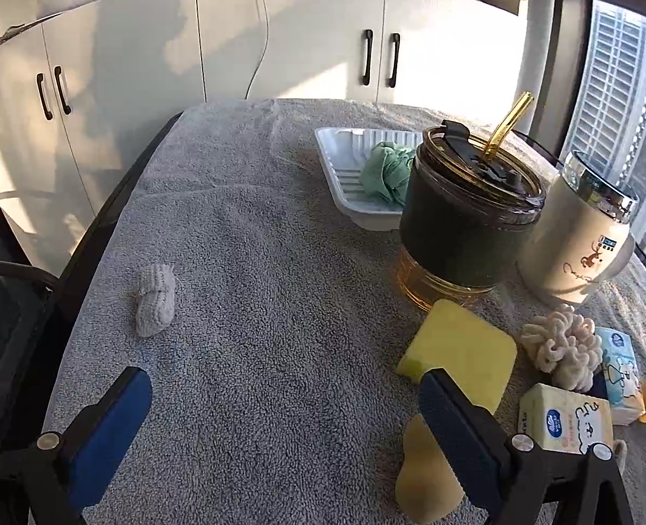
From the camera's point of view, is pixel (370,196) or pixel (400,440) farther away? Reply in plain English.
Pixel (370,196) sits farther back.
Locate the towel-covered bench with one point. Not visible? Then just say 'absent'.
(265,279)
square yellow sponge visible? True or false?
True.
What's the distance to the green cloth from the camera position in m? Reply in plain English. Not visible? Then just say 'absent'.
The depth is 0.301 m.
